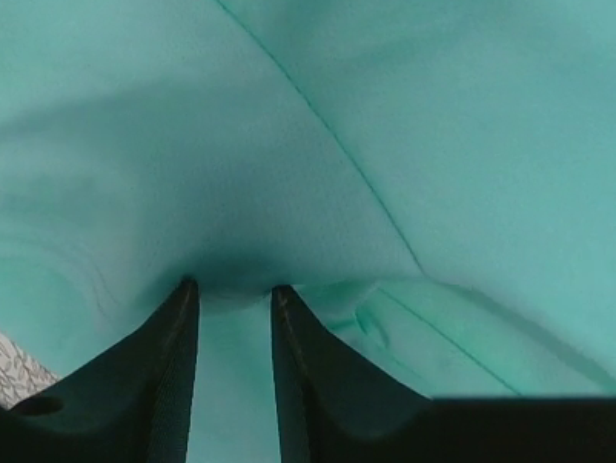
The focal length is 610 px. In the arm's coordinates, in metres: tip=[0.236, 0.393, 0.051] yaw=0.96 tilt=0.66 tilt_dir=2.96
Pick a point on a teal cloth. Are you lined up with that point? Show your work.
Teal cloth: pixel (407, 80)
Spot straight below the gripper: (256, 267)
Offset right in the image ≈ 0.037 m
Offset up in the image ≈ 0.052 m
Image right, in the arm's axes = (cos(yaw), sin(yaw)) = (cos(0.96), sin(0.96)) = (0.574, 0.819)
Image up, in the arm's axes = (-sin(yaw), cos(yaw)) = (-0.819, 0.574)
Move = offset right · image right + offset up · image up = 0.037 · (0.574, 0.819) + 0.052 · (-0.819, 0.574) = (-0.021, 0.060) m
New position = tip + move = (0.236, 0.393) + (-0.021, 0.060) = (0.215, 0.453) m
Length of the move = √((-0.021)² + 0.060²) = 0.064 m
Lined up (within 0.02 m)? 0.064 ≥ 0.02, so no
